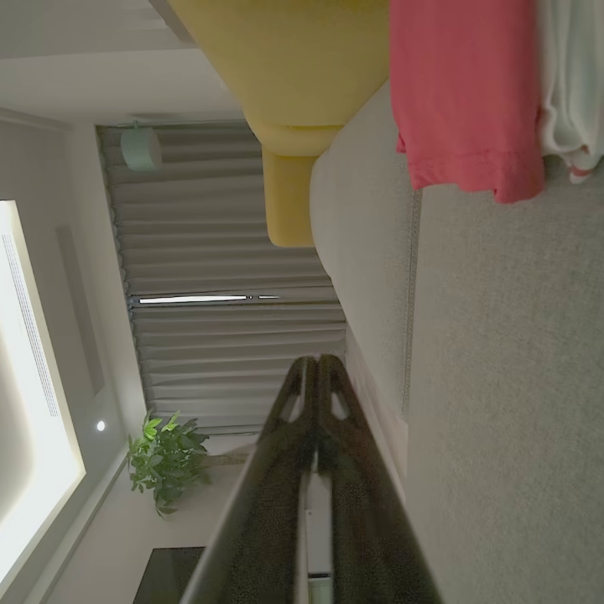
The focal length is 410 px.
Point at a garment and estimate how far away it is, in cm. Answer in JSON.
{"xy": [488, 93], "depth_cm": 14.7}
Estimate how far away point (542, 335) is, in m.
0.18
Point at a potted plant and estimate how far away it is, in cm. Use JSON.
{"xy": [166, 460], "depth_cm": 333.3}
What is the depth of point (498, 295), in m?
0.22
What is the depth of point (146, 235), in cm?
364.3
